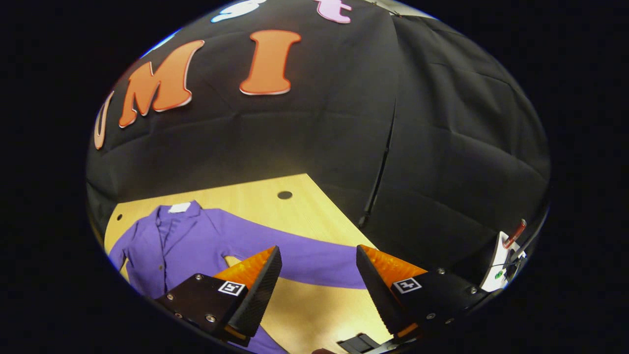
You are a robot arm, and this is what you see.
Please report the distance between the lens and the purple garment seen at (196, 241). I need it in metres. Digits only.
0.316
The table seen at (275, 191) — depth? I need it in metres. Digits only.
0.601
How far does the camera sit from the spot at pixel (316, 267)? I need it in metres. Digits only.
0.303
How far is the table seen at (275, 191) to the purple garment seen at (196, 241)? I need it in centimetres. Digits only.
36.3
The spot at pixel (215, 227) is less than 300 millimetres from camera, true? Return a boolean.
False
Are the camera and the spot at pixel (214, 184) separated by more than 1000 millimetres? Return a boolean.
False
